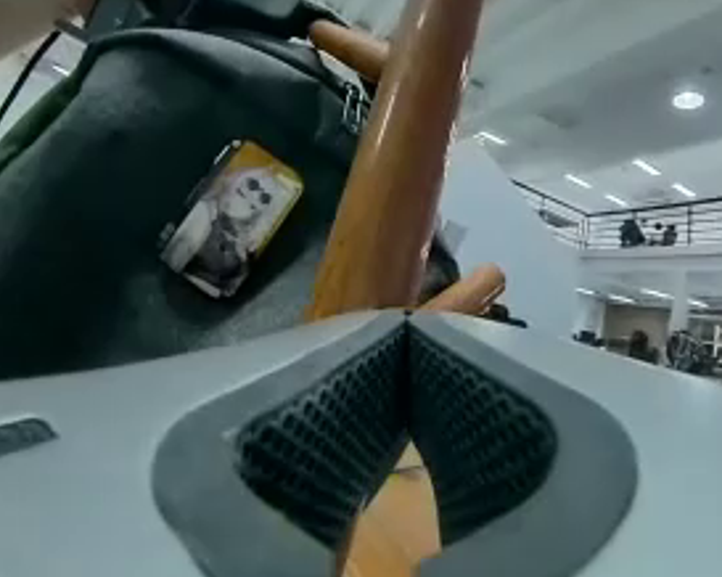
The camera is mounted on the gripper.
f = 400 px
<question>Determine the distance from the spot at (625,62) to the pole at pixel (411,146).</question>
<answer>Roughly 214.3 cm in a straight line.</answer>
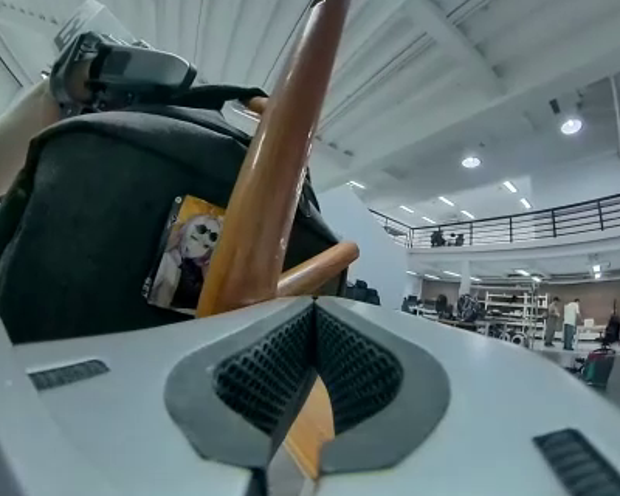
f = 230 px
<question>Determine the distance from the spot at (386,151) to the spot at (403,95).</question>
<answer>Roughly 62.1 cm in a straight line.</answer>
